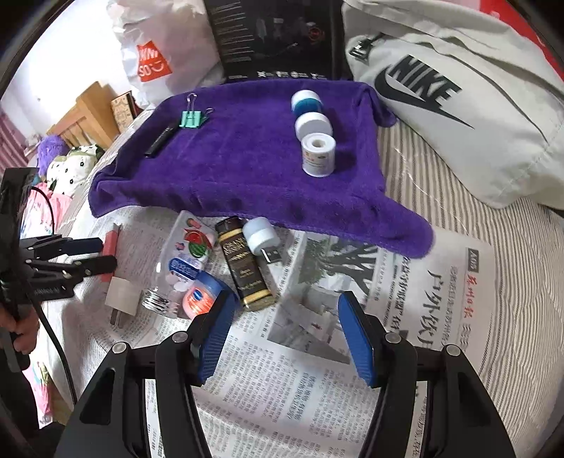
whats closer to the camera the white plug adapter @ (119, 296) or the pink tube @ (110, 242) The white plug adapter.
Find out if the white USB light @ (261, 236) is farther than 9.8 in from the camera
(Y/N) N.
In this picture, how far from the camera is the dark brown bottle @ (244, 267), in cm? 15.7 cm.
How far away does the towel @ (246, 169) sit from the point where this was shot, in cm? 20.9 cm.
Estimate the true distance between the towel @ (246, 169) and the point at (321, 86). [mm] 160 mm.
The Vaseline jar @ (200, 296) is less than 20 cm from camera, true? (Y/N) Y.
